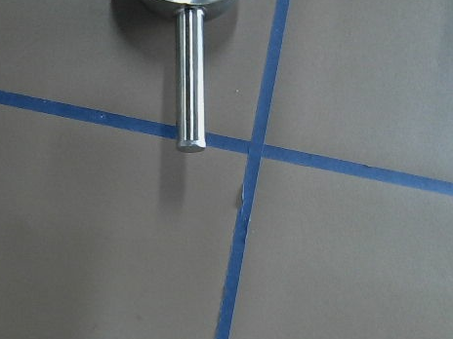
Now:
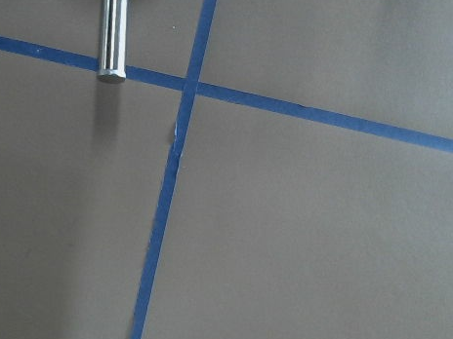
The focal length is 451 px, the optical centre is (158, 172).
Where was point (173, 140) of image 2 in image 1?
[240, 205]
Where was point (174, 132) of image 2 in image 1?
[241, 197]
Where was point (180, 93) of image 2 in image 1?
[245, 156]
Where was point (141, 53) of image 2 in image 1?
[205, 117]
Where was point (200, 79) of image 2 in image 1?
[265, 142]
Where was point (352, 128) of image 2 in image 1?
[419, 187]
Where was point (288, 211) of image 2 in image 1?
[360, 275]
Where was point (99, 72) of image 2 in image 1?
[179, 143]
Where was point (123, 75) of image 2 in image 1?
[203, 145]
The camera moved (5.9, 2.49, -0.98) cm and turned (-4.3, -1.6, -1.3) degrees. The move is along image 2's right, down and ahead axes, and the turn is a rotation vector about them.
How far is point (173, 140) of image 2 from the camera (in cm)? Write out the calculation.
Match in image 1: (240, 205)
Lens distortion: small
Corrected for the turn = (240, 205) rotated by (4.3, 1.6, 1.3) degrees = (252, 173)
Disparity in x = 252 - 173 = 79 px
Pixels from centre = 252 - 158 = 94 px
Depth = (focal length * move right - pixels from centre * move ahead) / disparity = (451 * 5.9 - 94 * (-0.98)) / 79 = (2660.9 - (-92.12)) / 79 = 2753.02 / 79 = 34.8 cm
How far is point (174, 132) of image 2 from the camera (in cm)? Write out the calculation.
Match in image 1: (241, 197)
Lens distortion: small
Corrected for the turn = (241, 197) rotated by (4.3, 1.6, 1.3) degrees = (254, 165)
Disparity in x = 254 - 174 = 80 px
Pixels from centre = 254 - 158 = 96 px
Depth = (focal length * move right - pixels from centre * move ahead) / disparity = (451 * 5.9 - 96 * (-0.98)) / 80 = (2660.9 - (-94.08)) / 80 = 2754.98 / 80 = 34.4 cm
